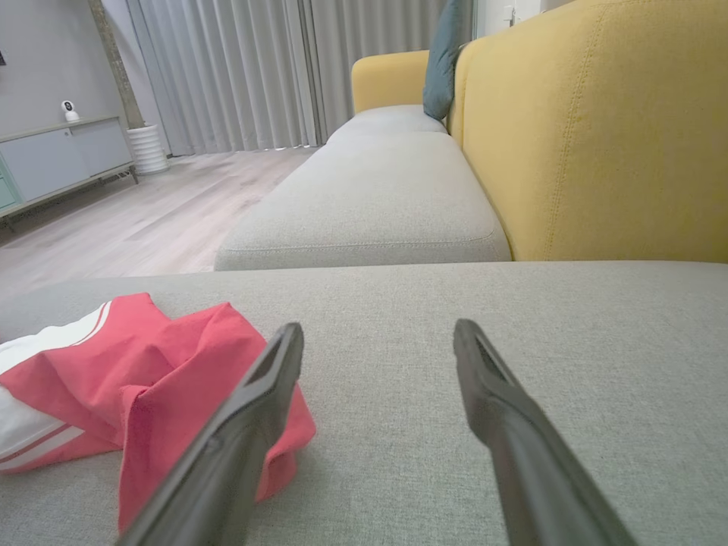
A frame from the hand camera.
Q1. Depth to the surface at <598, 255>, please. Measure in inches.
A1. 21.9 inches

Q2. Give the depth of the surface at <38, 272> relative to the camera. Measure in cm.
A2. 160.0 centimeters

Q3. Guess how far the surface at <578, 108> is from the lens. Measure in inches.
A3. 19.3 inches

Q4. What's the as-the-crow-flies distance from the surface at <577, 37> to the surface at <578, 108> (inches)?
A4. 3.6 inches

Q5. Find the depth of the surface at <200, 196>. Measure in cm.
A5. 245.3 centimeters

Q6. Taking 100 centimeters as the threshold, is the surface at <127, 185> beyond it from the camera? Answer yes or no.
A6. yes

